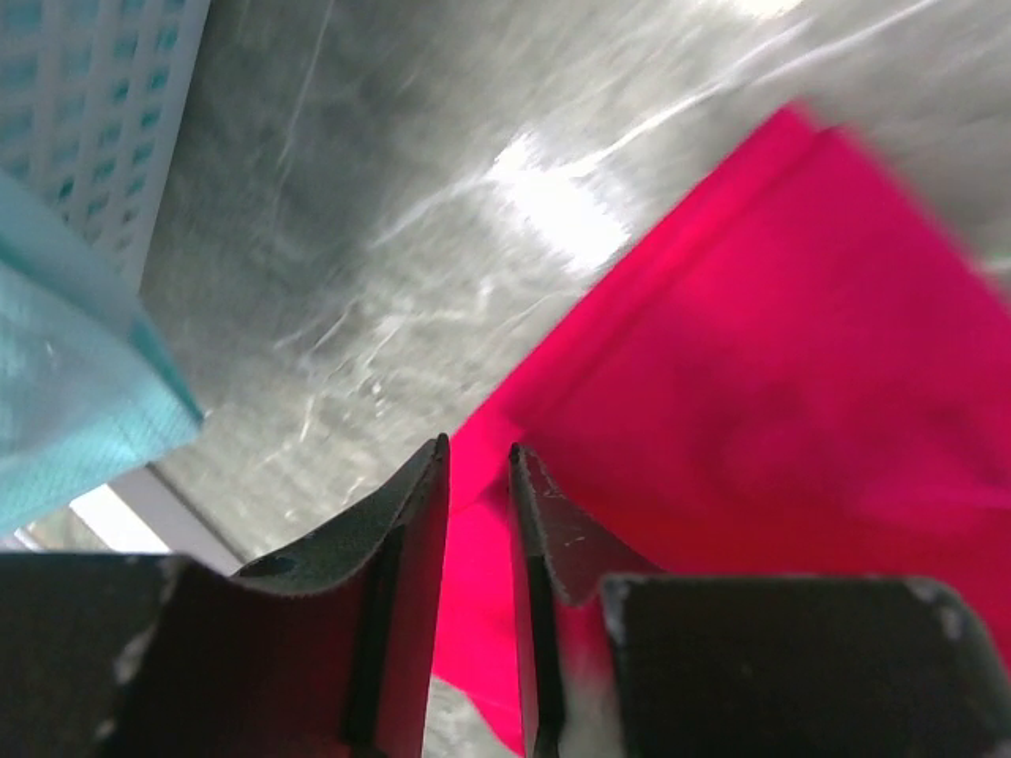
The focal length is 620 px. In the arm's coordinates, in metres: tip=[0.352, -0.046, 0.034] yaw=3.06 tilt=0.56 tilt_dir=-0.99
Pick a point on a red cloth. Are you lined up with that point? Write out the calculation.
Red cloth: pixel (774, 395)
Where the gripper would land: (508, 419)
Gap right in the image ≈ 0.063 m
Gap up in the image ≈ 0.020 m
Image right, in the arm's axes = (cos(yaw), sin(yaw)) = (cos(3.06), sin(3.06)) = (-0.997, 0.082)
Image up, in the arm's axes = (-sin(yaw), cos(yaw)) = (-0.082, -0.997)
Move = gap right × image right + gap up × image up = 0.063 × (-0.997, 0.082) + 0.020 × (-0.082, -0.997) = (-0.064, -0.015) m
New position = tip + move = (0.352, -0.046) + (-0.064, -0.015) = (0.288, -0.061) m
Distance to move = √((-0.064)² + (-0.015)²) = 0.066 m
Lined up (within 0.02 m)? 0.066 ≥ 0.02, so no
